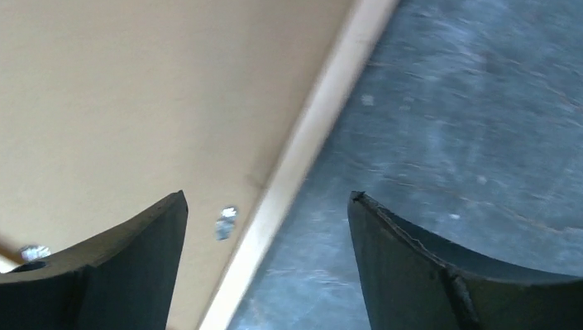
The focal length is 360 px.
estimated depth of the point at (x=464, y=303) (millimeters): 65
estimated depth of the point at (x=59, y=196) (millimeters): 221
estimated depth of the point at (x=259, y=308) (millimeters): 234
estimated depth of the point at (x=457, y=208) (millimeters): 199
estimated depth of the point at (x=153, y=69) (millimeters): 191
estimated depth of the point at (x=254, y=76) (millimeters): 185
